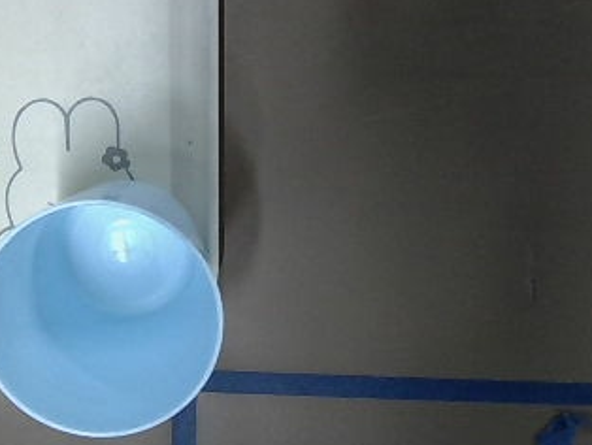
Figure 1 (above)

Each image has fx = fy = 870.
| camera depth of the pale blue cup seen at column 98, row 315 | 33.6 centimeters. |
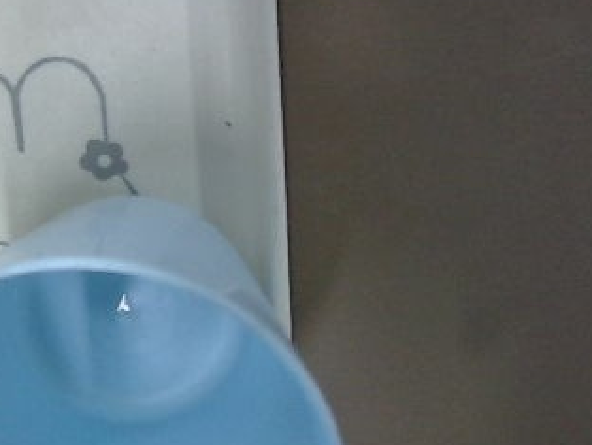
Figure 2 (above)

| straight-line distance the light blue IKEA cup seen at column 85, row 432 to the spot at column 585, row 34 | 14.3 centimeters. |
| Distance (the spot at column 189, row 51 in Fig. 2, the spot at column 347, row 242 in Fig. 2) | 5.8 centimeters. |
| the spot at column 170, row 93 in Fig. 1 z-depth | 33.0 centimeters. |
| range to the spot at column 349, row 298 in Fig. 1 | 35.8 centimeters. |
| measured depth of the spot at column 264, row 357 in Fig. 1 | 36.2 centimeters. |
